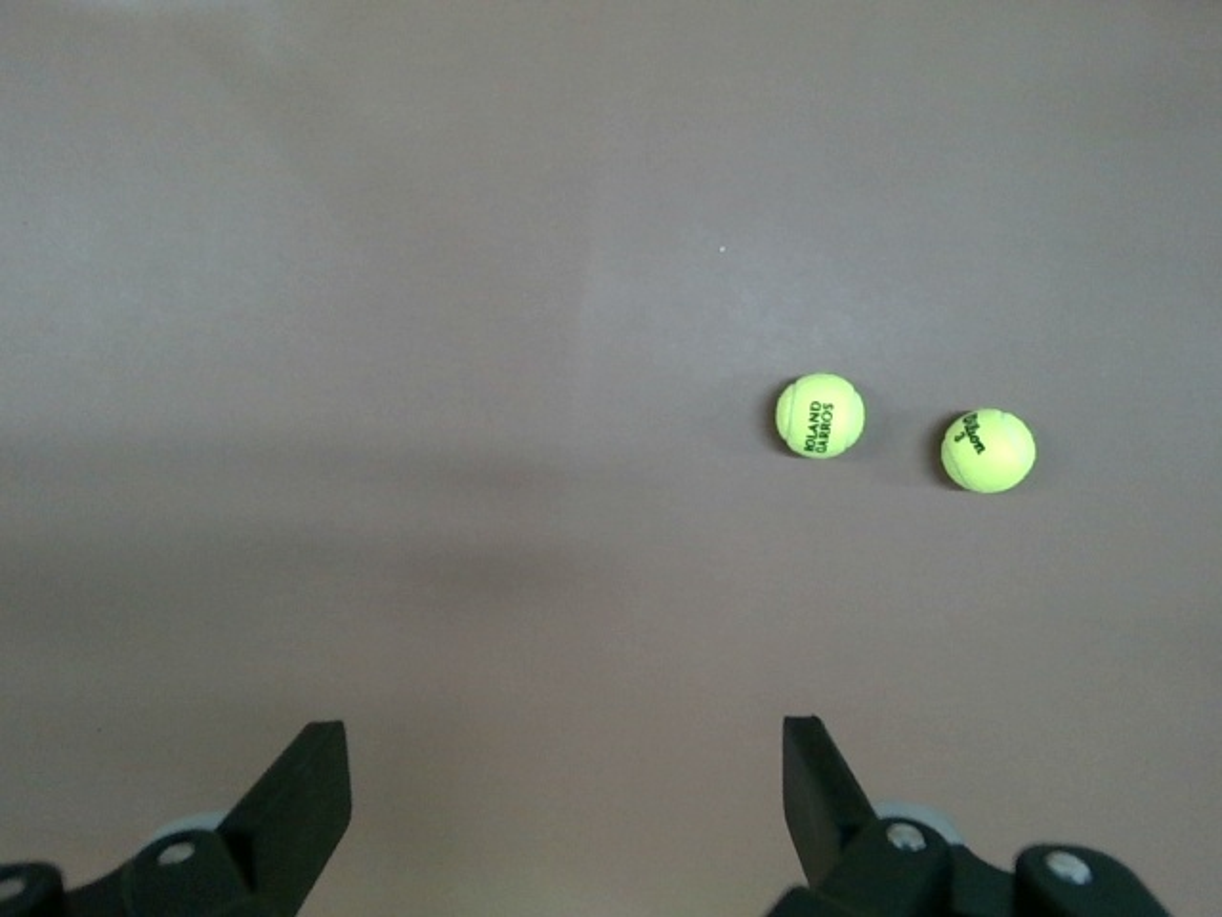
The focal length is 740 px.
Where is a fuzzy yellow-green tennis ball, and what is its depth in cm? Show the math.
Pixel: (821, 409)
Opposite edges: (776, 416), (863, 416)
Size in pixels = 863 - 776 = 87 px
True size ≈ 6.7 cm
Depth = focal length · true size / size in pixels = 740 · 6.7 / 87 = 57.0 cm
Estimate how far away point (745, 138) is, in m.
0.606
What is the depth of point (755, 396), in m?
0.628
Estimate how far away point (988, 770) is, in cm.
65.4
